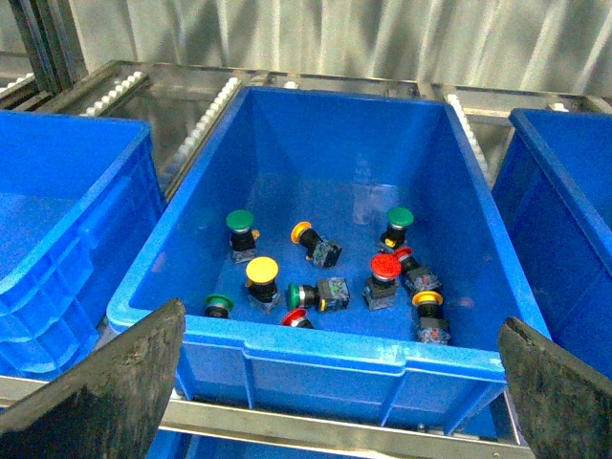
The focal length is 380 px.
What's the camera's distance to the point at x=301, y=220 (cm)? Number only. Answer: 65.6
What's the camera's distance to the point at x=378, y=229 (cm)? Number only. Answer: 64.3
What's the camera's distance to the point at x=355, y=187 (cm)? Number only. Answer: 74.2
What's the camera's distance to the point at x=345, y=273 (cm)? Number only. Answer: 55.9
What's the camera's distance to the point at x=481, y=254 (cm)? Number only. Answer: 40.4
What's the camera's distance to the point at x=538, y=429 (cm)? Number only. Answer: 8.3
